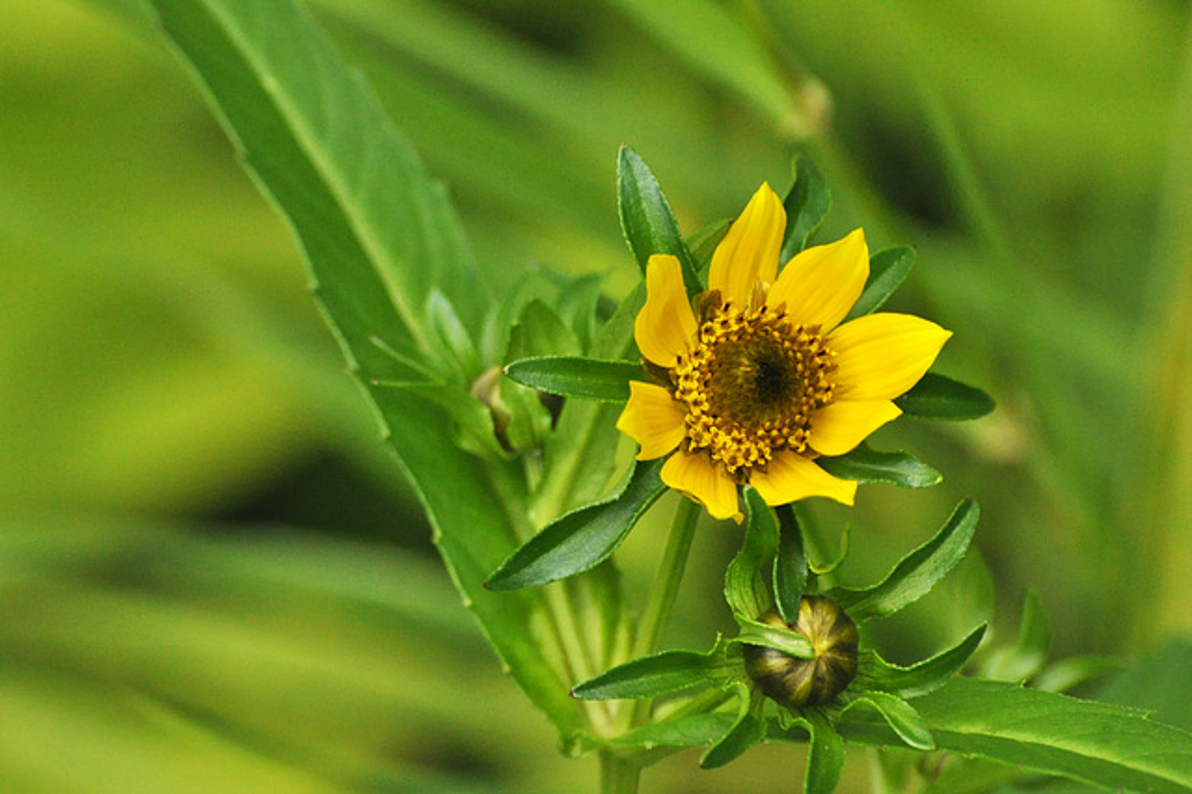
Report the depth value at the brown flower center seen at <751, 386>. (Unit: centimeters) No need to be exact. Around 16 cm
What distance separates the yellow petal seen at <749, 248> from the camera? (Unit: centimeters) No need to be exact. Around 15 cm
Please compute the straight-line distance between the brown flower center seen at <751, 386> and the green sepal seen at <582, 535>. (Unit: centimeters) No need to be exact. Around 2 cm
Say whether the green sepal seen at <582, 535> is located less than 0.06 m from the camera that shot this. No
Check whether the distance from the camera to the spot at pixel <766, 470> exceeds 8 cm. Yes
